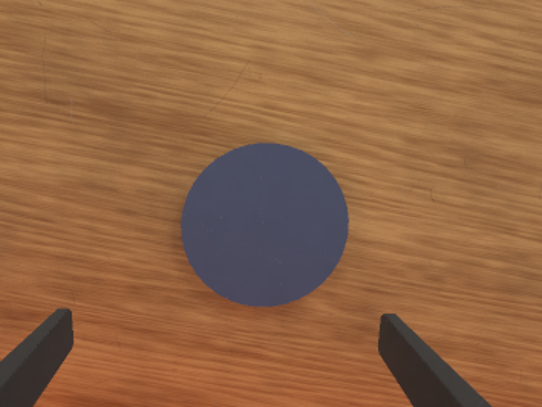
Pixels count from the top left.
1. In this picture, how far from the camera is the point at (345,66)? I need it in cm.
24.9 centimetres
2. Does the coaster at pixel (264,225) lie beyond 20 centimetres of the camera?
yep
3. Now find how far the point at (345,66) is from the coaster at pixel (264,225). I need it in cm.
9.4 centimetres
4. how far between the point at (63,78) and the point at (176,323)
I need it in cm.
15.0 centimetres
5. Looking at this photo, what's the depth of the point at (80,360)? I need it in cm.
25.7 centimetres
6. What's the camera's distance to the point at (279,380)? I need it in cm.
27.4 centimetres
7. Find the depth of the point at (121,387). I need it in cm.
26.3 centimetres
